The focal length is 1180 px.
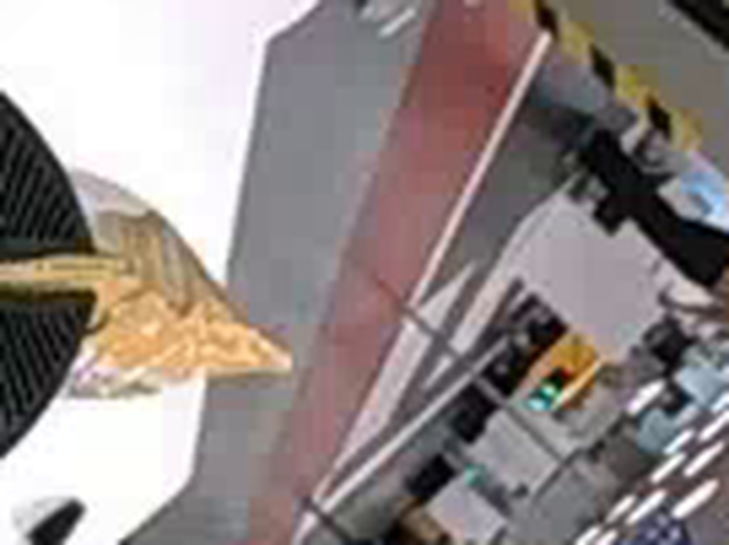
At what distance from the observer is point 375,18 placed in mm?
2798

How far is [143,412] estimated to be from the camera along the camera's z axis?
1.378 m

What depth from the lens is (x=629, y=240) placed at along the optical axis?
278.22 inches

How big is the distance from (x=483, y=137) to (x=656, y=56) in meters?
1.908

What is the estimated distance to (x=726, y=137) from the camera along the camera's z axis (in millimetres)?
2673

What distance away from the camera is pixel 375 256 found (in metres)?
4.717

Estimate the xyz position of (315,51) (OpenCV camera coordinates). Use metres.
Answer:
(-0.109, -0.521, 2.768)

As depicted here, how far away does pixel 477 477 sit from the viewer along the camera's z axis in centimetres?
1041.8

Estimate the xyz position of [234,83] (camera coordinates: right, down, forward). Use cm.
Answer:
(-10.1, -15.0, 93.9)

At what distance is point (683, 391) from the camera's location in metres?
15.438

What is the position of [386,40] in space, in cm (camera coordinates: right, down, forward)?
(6.1, -60.2, 304.2)

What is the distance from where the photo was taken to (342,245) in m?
4.142

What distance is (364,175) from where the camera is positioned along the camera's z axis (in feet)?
12.234
